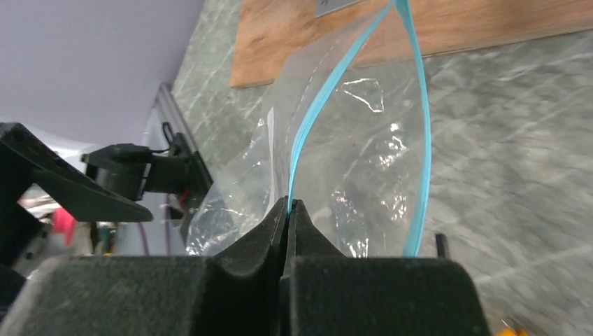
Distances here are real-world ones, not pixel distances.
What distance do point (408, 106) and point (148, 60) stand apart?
62.2cm

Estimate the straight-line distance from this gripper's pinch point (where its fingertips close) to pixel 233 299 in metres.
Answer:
0.104

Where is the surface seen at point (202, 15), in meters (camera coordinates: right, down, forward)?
(-0.196, -0.297, 0.592)

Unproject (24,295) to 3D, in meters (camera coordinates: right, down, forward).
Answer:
(-0.029, 0.013, 0.031)

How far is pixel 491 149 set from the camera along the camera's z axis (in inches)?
7.90

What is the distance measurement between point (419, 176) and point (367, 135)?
0.061m

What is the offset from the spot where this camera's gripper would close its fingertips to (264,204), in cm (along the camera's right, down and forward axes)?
(-4.0, 2.7, 22.0)

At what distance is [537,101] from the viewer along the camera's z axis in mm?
185

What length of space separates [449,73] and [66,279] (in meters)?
0.251

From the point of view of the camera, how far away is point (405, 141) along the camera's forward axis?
24.6cm

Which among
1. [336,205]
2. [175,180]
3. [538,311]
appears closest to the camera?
[538,311]

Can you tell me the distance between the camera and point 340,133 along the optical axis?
0.297 meters

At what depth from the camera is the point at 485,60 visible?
20.9cm

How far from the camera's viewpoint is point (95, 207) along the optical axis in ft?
0.854

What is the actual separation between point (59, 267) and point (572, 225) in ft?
0.733

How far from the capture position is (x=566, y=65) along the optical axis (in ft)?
0.581

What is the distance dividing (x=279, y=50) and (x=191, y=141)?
0.875ft

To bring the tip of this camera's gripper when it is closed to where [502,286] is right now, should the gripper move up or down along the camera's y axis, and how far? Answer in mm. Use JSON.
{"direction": "down", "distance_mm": 56}

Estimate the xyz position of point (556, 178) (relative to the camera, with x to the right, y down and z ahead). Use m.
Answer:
(0.148, 0.007, 0.174)

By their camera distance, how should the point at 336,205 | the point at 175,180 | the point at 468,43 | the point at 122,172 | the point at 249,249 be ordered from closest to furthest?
1. the point at 249,249
2. the point at 468,43
3. the point at 336,205
4. the point at 122,172
5. the point at 175,180

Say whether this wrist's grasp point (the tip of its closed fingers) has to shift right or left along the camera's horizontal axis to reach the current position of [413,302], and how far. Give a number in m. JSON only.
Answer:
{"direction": "right", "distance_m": 0.017}

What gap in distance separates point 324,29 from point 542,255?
264 millimetres

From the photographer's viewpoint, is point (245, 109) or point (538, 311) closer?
point (538, 311)

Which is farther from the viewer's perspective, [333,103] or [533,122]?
[333,103]

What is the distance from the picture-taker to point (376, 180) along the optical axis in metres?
0.261

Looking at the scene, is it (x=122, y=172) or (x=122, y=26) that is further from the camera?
(x=122, y=26)

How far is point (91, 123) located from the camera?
0.683m
